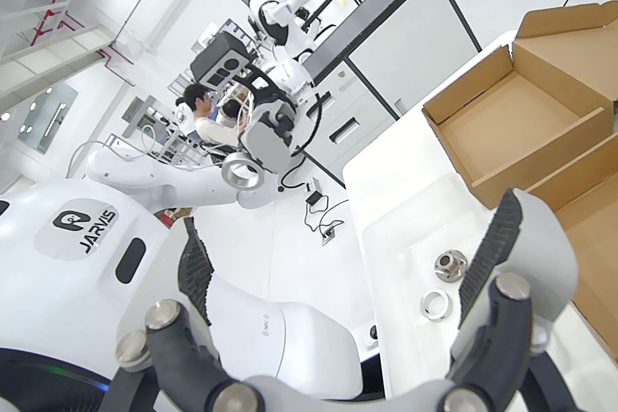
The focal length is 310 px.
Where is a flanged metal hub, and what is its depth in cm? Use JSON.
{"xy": [449, 264], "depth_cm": 48.6}
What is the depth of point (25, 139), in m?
4.958
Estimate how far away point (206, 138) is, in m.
2.222
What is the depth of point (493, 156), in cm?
57.7
